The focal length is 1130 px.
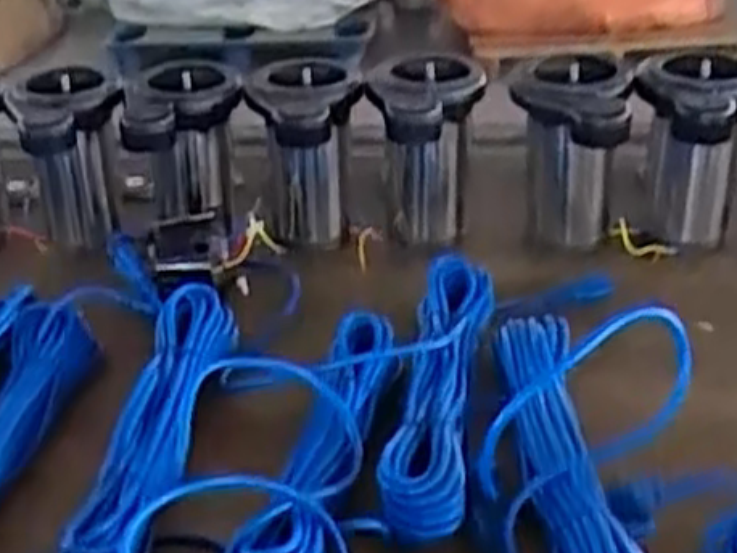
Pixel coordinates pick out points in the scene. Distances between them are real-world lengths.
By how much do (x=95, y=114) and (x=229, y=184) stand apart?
11.12 inches

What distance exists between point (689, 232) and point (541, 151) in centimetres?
17.8

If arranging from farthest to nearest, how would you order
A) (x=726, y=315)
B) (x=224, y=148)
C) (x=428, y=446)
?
(x=224, y=148) → (x=726, y=315) → (x=428, y=446)

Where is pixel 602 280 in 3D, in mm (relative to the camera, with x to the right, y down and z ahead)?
(239, 4, 1181)

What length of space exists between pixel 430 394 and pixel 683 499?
0.21 metres

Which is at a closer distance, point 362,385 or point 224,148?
point 362,385

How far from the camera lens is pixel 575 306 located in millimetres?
1170

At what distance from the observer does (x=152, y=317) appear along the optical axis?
111.3cm

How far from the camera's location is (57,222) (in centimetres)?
139.4

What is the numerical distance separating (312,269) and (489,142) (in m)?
0.36

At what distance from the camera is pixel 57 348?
114.5 centimetres

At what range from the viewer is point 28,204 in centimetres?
137.2

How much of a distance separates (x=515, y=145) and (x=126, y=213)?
20.90 inches

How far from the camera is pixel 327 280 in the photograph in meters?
1.29

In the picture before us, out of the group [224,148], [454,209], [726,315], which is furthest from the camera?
[224,148]

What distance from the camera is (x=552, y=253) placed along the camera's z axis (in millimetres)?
1220

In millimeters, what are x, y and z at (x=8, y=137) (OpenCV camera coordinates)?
(-428, -166, 1323)

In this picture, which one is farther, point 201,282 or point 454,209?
point 454,209

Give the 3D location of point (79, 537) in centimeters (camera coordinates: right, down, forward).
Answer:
(-20.3, 18.5, 78.4)

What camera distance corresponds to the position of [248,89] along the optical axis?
122.8cm

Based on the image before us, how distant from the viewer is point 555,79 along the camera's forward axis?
1.16 m

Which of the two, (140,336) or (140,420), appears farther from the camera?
(140,336)

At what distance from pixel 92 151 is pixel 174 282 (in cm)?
23.9
